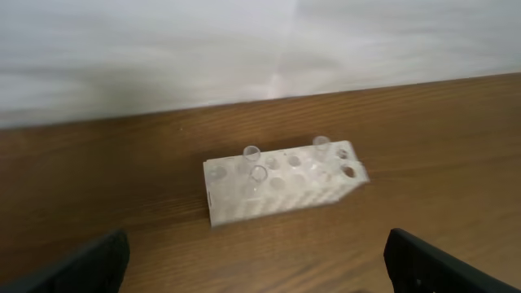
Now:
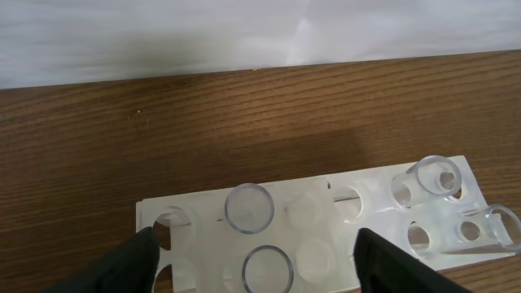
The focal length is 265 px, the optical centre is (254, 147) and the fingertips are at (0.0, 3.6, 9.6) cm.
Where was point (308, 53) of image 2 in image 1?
[280, 91]
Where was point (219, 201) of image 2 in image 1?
[237, 161]
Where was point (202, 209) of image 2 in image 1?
[230, 165]
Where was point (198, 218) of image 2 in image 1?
[229, 168]
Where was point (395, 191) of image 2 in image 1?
[315, 158]
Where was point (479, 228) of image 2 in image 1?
[354, 170]
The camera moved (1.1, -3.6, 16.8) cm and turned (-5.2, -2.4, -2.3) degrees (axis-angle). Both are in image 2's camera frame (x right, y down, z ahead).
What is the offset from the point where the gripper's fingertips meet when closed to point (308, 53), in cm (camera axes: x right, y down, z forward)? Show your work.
In image 1: (280, 91)
Lens distortion: small, but the parallax is too slight for a reliable depth
Depth by eye ≈ 27.1 cm
Right of the camera = (x - centre x) · depth / focal length = (308 - 254) · 27.1 / 265 = 5.5 cm
Down from the camera = (y - centre y) · depth / focal length = (53 - 147) · 27.1 / 265 = -9.6 cm
From the fingertips = (right, down, depth) - fingertips = (5.5, -9.6, 27.1) - (0.0, 3.6, 9.6) = (5.5, -13.2, 17.5) cm
If I closed now, would that point be between the fingertips? no
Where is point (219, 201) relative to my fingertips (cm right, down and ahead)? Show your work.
In image 1: (237, 161)
Lens distortion: small
With the camera's turn undone = (237, 161) rotated by (5.2, 2.4, 2.3) degrees = (248, 136)
Shift in y = 136 - 201 = -65 px
Pixels from centre = 136 - 147 = -11 px
Depth = (focal length · move down - pixels from centre · move ahead) / shift = (265 · (-3.6) - (-11) · 16.8) / (-65) = (-954 - (-184.8)) / (-65) = -769.2 / (-65) = 11.8 cm
Right of the camera = (x - centre x) · depth / focal length = (219 - 254) · 11.8 / 265 = -1.6 cm
Down from the camera = (y - centre y) · depth / focal length = (201 - 147) · 11.8 / 265 = 2.4 cm
From the fingertips = (right, down, depth) - fingertips = (-1.6, 2.4, 11.8) - (0.0, 3.6, 9.6) = (-1.6, -1.2, 2.2) cm
If I closed now, would that point be between the fingertips? no
